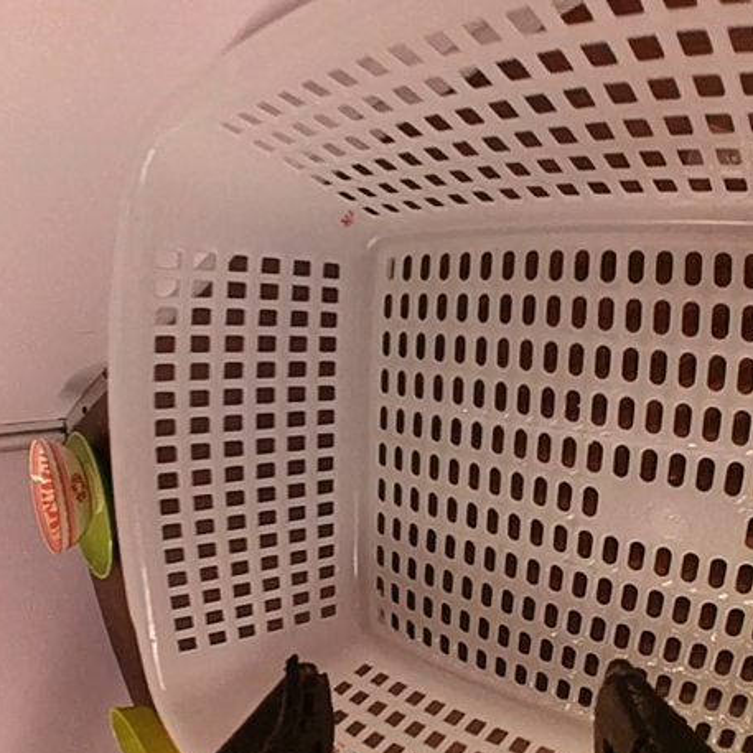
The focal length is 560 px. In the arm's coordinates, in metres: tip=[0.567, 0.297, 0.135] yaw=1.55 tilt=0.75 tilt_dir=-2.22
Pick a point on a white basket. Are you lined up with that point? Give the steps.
White basket: pixel (470, 322)
Where the gripper would land if it went straight down: (648, 550)
Error right in the picture ≈ -0.069 m
Error up in the picture ≈ 0.081 m
Picture right, in the arm's axes = (cos(yaw), sin(yaw)) = (cos(1.55), sin(1.55)) = (0.021, 1.000)
Picture up, in the arm's axes = (-sin(yaw), cos(yaw)) = (-1.000, 0.021)
Move = error right × picture right + error up × picture up = -0.069 × (0.021, 1.000) + 0.081 × (-1.000, 0.021) = (-0.082, -0.067) m
Goal = tip + move = (0.567, 0.297) + (-0.082, -0.067) = (0.485, 0.230) m
Distance to move = √((-0.082)² + (-0.067)²) = 0.106 m
Lined up (within 0.02 m)? 0.106 ≥ 0.02, so no
